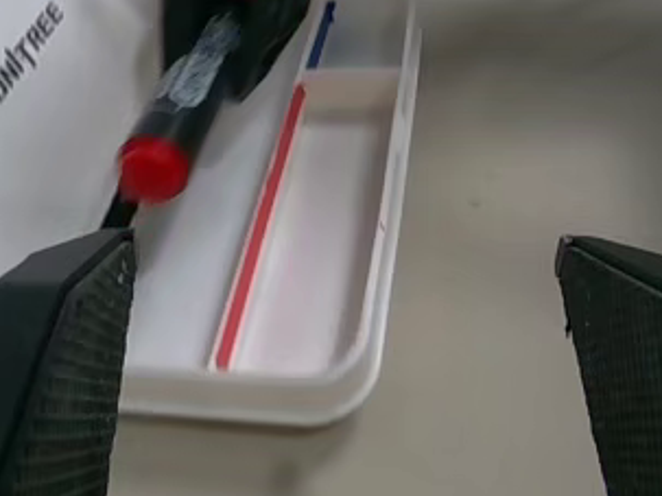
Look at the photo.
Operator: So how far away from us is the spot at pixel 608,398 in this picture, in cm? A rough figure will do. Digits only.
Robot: 9
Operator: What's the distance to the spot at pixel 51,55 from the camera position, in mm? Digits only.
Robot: 267
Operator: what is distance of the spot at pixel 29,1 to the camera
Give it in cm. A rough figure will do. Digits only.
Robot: 27
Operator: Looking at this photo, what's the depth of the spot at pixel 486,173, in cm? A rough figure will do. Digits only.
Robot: 28
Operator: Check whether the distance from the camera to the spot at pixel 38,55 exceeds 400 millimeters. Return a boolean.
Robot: False
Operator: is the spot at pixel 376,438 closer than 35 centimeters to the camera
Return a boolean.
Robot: True
